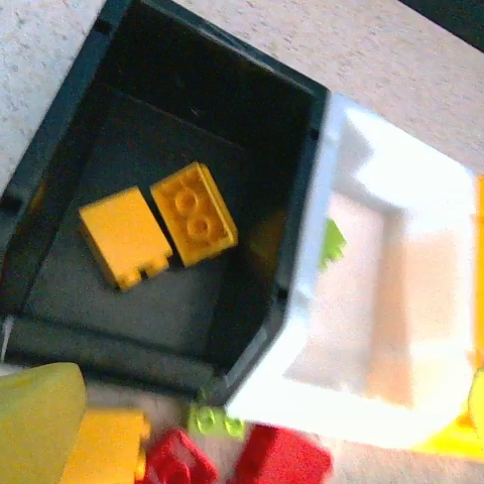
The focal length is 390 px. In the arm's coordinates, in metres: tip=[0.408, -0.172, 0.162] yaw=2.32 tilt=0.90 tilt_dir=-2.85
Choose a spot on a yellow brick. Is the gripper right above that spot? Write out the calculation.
Yellow brick: at (188, 199)
Spot straight below the gripper: (166, 375)
Gap right in the image ≈ 0.008 m
Gap up in the image ≈ 0.097 m
Image right, in the arm's axes = (cos(yaw), sin(yaw)) = (cos(2.32), sin(2.32)) = (-0.681, 0.732)
Image up, in the arm's axes = (-sin(yaw), cos(yaw)) = (-0.732, -0.681)
Move = gap right × image right + gap up × image up = 0.008 × (-0.681, 0.732) + 0.097 × (-0.732, -0.681) = (-0.076, -0.060) m
New position = tip + move = (0.408, -0.172) + (-0.076, -0.060) = (0.332, -0.232) m
Distance to move = √((-0.076)² + (-0.060)²) = 0.097 m
Lined up (within 0.02 m)? 0.097 ≥ 0.02, so no
